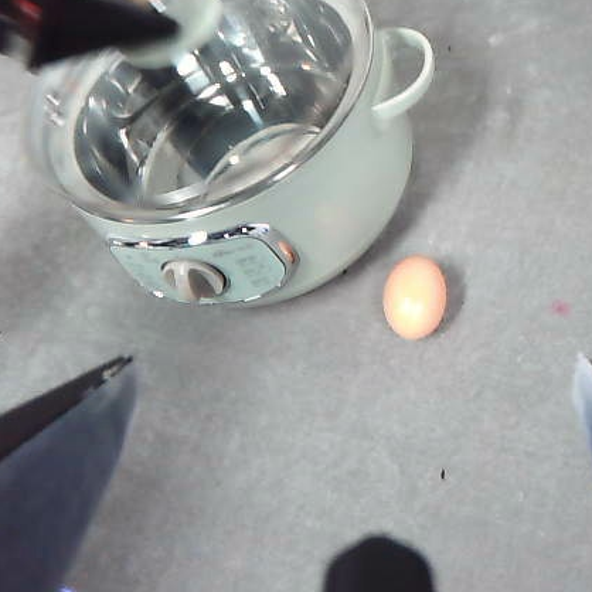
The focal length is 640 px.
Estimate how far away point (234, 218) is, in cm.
37.6
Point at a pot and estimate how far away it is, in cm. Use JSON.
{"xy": [333, 215], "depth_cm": 41.1}
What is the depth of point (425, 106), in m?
0.54
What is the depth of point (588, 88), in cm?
50.9
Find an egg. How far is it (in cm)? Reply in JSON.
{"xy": [415, 296], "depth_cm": 41.5}
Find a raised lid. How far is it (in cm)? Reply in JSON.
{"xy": [262, 54], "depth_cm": 49.8}
